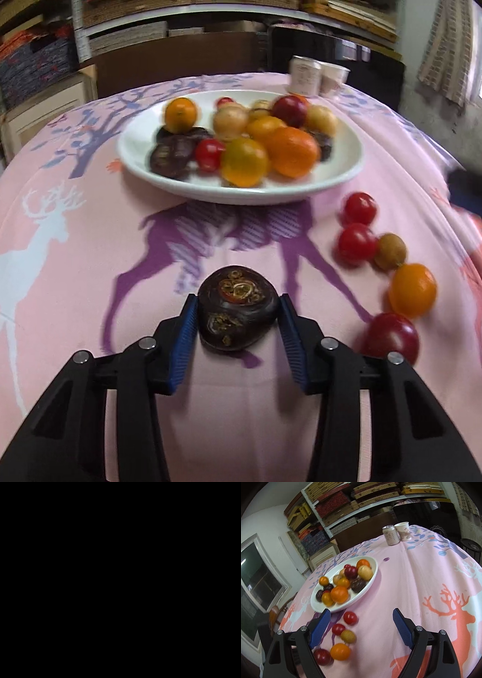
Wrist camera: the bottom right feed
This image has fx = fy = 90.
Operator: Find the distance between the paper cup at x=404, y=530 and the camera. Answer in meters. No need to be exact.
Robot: Approximately 0.33 m
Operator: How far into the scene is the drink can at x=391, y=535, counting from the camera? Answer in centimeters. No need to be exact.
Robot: Approximately 36 cm
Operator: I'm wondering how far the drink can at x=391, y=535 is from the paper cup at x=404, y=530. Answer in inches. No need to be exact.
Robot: Approximately 3 in
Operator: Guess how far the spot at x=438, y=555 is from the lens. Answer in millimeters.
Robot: Approximately 188 mm
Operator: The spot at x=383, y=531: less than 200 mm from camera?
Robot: No
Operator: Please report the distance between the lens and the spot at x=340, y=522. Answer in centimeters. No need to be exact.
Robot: Approximately 107 cm
